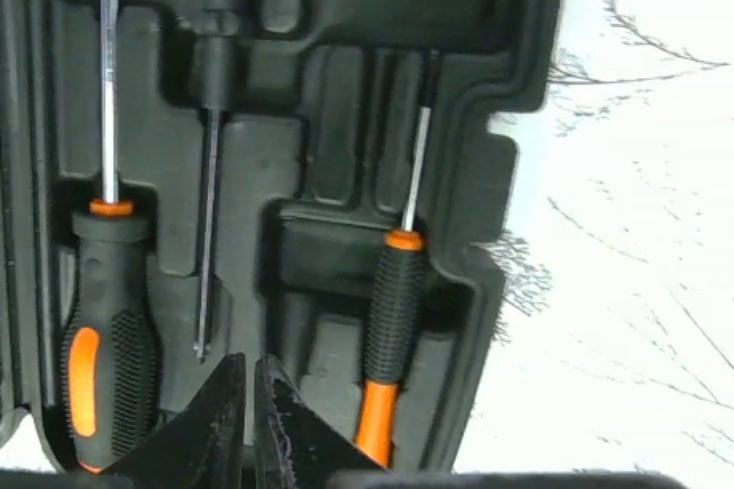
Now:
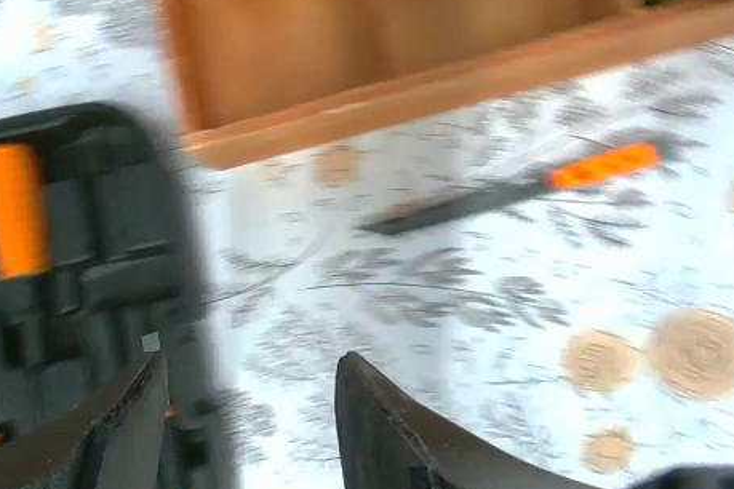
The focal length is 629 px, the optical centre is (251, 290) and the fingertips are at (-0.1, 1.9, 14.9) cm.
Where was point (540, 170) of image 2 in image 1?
out of view
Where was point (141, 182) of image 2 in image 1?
out of view
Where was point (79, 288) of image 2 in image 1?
out of view
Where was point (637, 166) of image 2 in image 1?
out of view
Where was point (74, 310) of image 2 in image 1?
[291, 35]
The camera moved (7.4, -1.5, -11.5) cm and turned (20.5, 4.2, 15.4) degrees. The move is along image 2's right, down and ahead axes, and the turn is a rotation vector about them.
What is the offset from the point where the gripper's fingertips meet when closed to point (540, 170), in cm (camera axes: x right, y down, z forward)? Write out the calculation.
Match in image 1: out of view, so can't triangulate
Depth by eye ≈ 27.2 cm
Right of the camera = (x − centre x) × depth ÷ focal length = (540 − 251) × 27.2 ÷ 629 = 12.5 cm
Down from the camera = (y − centre y) × depth ÷ focal length = (170 − 290) × 27.2 ÷ 629 = -5.2 cm
From the fingertips = (right, down, depth) − fingertips = (12.5, -5.2, 27.2) − (-0.1, 1.9, 14.9) = (12.6, -7.1, 12.3) cm
Between the fingers? no
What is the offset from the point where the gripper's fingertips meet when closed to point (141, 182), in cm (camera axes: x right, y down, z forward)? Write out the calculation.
Match in image 1: out of view, so can't triangulate
Depth by eye ≈ 28.2 cm
Right of the camera = (x − centre x) × depth ÷ focal length = (141 − 251) × 28.2 ÷ 629 = -4.9 cm
Down from the camera = (y − centre y) × depth ÷ focal length = (182 − 290) × 28.2 ÷ 629 = -4.8 cm
From the fingertips = (right, down, depth) − fingertips = (-4.9, -4.8, 28.2) − (-0.1, 1.9, 14.9) = (-4.8, -6.7, 13.3) cm
Between the fingers? no
